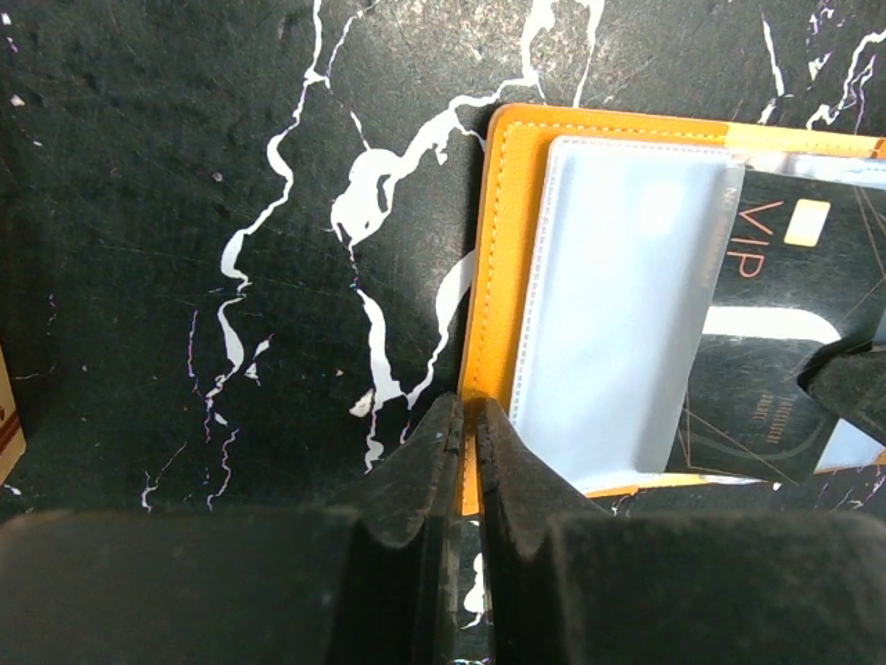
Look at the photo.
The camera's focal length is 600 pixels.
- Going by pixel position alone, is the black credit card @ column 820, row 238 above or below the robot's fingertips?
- above
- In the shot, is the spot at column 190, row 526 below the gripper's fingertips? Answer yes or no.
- yes
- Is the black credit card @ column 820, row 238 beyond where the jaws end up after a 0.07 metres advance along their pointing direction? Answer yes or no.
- no
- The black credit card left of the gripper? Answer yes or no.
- no
